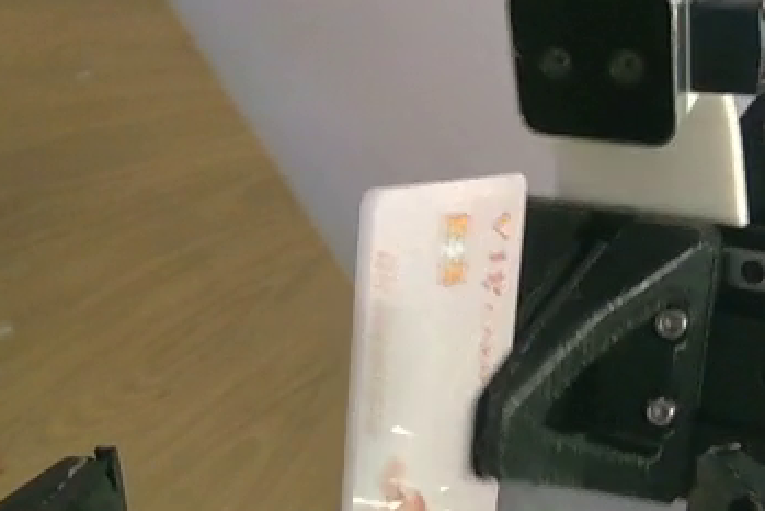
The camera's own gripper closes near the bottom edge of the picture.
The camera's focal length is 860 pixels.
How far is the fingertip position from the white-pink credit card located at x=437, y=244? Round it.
around 5cm
